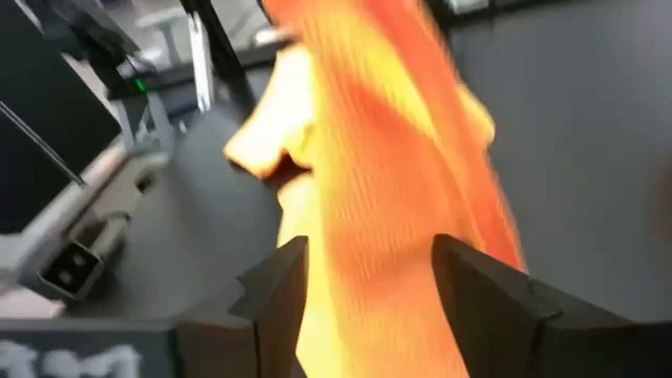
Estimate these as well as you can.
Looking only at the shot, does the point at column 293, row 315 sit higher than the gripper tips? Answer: No.
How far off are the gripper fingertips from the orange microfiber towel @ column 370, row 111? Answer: Approx. 0.04 m.
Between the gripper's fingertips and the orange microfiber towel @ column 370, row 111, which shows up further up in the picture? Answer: The orange microfiber towel @ column 370, row 111.
